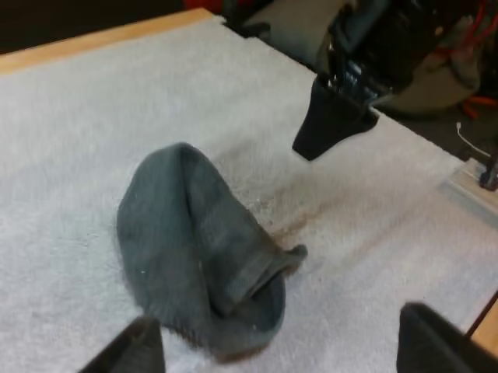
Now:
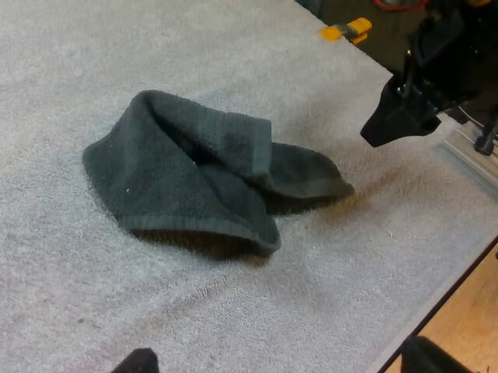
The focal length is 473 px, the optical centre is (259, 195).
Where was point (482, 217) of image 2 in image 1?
[495, 254]
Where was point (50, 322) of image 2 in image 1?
out of view
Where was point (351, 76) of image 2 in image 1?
hidden
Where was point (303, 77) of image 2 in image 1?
hidden
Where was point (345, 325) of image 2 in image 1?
out of view
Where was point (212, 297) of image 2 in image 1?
out of view
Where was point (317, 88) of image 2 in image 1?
hidden
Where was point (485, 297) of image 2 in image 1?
out of view
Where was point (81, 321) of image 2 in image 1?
out of view
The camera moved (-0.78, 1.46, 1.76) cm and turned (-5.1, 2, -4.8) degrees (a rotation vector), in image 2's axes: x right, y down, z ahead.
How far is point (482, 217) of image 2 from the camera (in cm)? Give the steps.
Match in image 1: (495, 254)
Lens distortion: small
Corrected for the turn = (495, 254) rotated by (5.1, -2, 4.8) degrees = (469, 229)
Shift in x = 469 - 482 = -13 px
Pixels from centre = 469 - 259 = 210 px
Depth = (focal length * move right - pixels from centre * move ahead) / shift = (473 * (-0.78) - 210 * 1.76) / (-13) = (-368.94 - 369.6) / (-13) = -738.54 / (-13) = 56.8 cm
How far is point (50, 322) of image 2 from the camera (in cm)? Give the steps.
Match in image 1: out of view, so can't triangulate
Depth by eye ~ 35.6 cm
